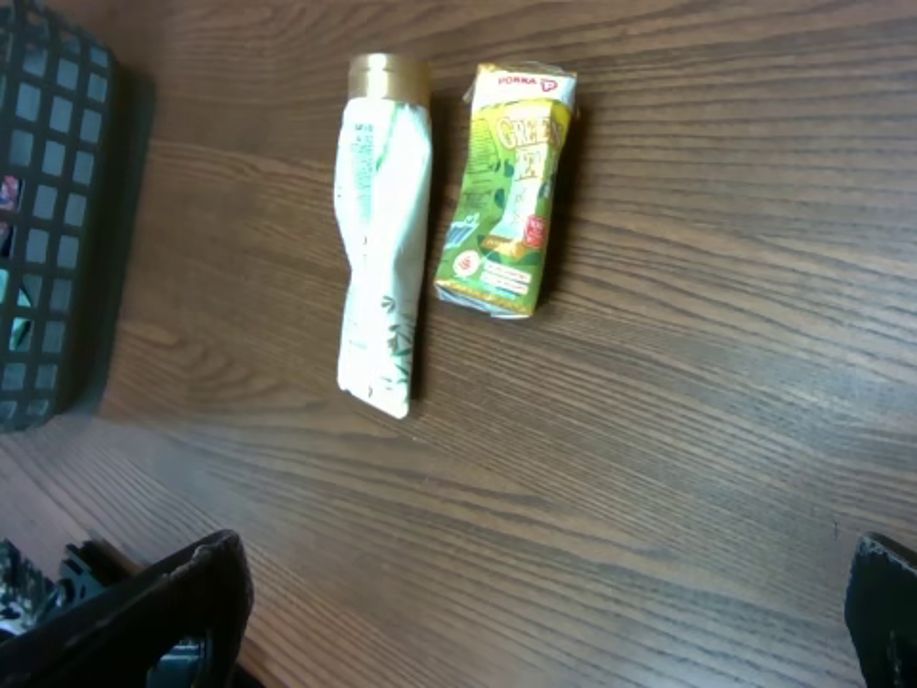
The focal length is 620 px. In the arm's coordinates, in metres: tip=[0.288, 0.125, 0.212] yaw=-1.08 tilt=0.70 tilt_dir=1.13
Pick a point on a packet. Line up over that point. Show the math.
Packet: pixel (488, 274)
Spot straight below the gripper: (758, 462)
Gap right in the image ≈ -0.126 m
Gap up in the image ≈ 0.095 m
Image right, in the arm's axes = (cos(yaw), sin(yaw)) = (cos(-1.08), sin(-1.08)) = (0.471, -0.882)
Image up, in the arm's axes = (-sin(yaw), cos(yaw)) = (0.882, 0.471)
Move = gap right * image right + gap up * image up = -0.126 * (0.471, -0.882) + 0.095 * (0.882, 0.471) = (0.024, 0.156) m
Goal = tip + move = (0.288, 0.125) + (0.024, 0.156) = (0.312, 0.281) m
Distance to move = sqrt(0.024^2 + 0.156^2) = 0.158 m
Lined up before moving (within 0.02 m)? 0.158 >= 0.02, so no
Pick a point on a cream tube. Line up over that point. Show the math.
Cream tube: pixel (383, 174)
Spot straight below the gripper: (758, 462)
Gap right in the image ≈ -0.200 m
Gap up in the image ≈ 0.162 m
Image right, in the arm's axes = (cos(yaw), sin(yaw)) = (cos(-1.08), sin(-1.08)) = (0.471, -0.882)
Image up, in the arm's axes = (-sin(yaw), cos(yaw)) = (0.882, 0.471)
Move = gap right * image right + gap up * image up = -0.200 * (0.471, -0.882) + 0.162 * (0.882, 0.471) = (0.049, 0.253) m
Goal = tip + move = (0.288, 0.125) + (0.049, 0.253) = (0.337, 0.378) m
Distance to move = sqrt(0.049^2 + 0.253^2) = 0.258 m
Lined up before moving (within 0.02 m)? 0.258 >= 0.02, so no
